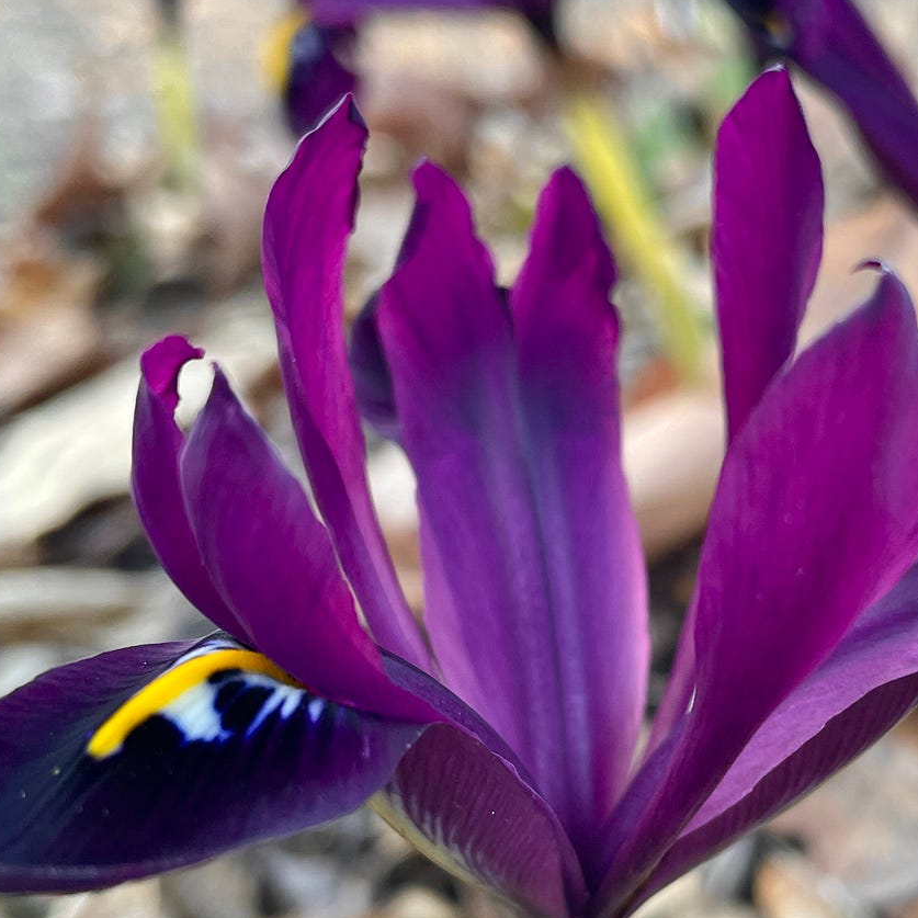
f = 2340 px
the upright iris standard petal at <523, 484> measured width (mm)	13
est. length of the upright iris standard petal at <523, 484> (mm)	45
